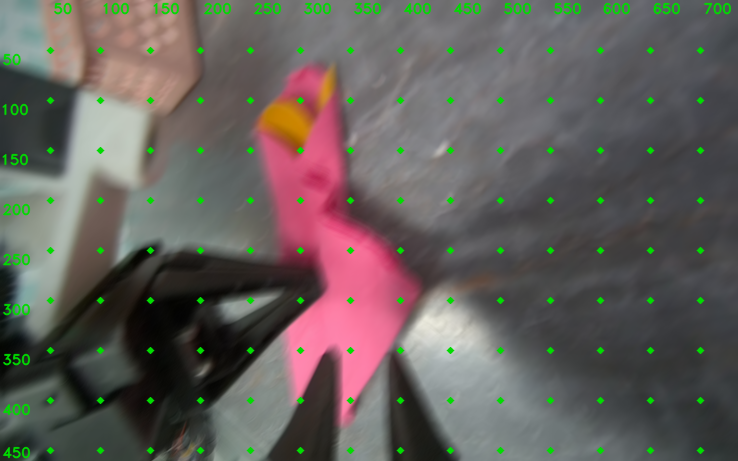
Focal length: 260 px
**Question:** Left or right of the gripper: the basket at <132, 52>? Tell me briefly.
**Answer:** Left, judging by the image.

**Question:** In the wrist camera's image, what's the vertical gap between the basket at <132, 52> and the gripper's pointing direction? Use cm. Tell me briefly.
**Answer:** Move 10.7 cm up.

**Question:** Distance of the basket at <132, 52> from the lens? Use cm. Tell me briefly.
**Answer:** About 20.5 cm from the camera.

